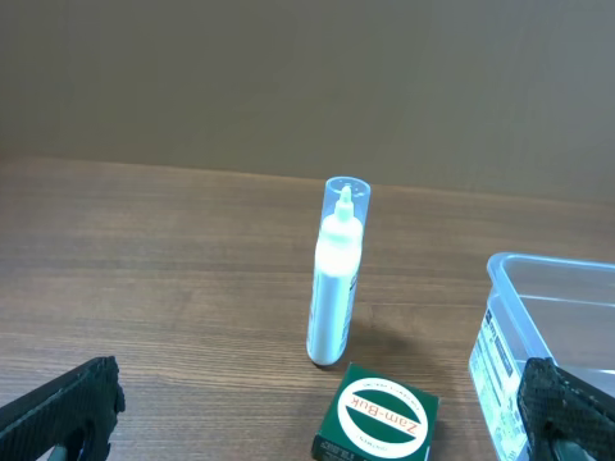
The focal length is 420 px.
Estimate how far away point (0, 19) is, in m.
0.515
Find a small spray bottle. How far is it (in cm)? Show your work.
Location: (345, 204)
Endpoints: (314, 268), (357, 274)
Span in the image = √((357 − 314)² + (274 − 268)²) = 43 px
Physical span ≈ 2.9 cm
Depth = focal length × physical span ÷ span in the image = 420 × 2.9 ÷ 43 = 28.3 cm
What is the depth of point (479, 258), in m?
0.482
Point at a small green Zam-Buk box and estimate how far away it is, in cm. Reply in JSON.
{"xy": [379, 418], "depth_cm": 25.6}
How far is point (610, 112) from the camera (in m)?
0.590
